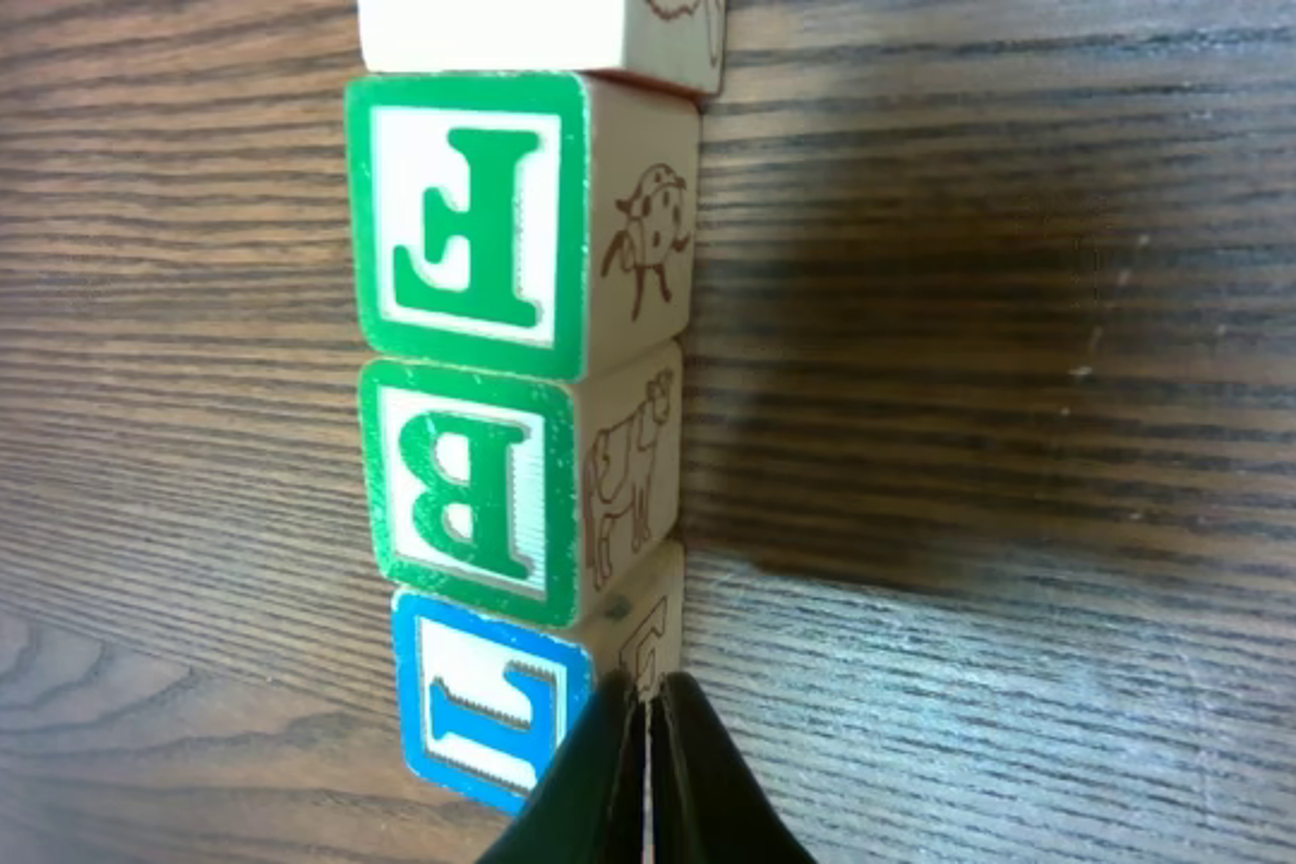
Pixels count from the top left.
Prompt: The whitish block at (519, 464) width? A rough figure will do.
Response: 0.04 m

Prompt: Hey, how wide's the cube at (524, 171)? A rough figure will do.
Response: 0.04 m

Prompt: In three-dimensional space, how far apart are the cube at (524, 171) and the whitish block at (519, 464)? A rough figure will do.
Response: 0.03 m

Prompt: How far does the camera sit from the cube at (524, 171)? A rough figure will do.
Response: 0.08 m

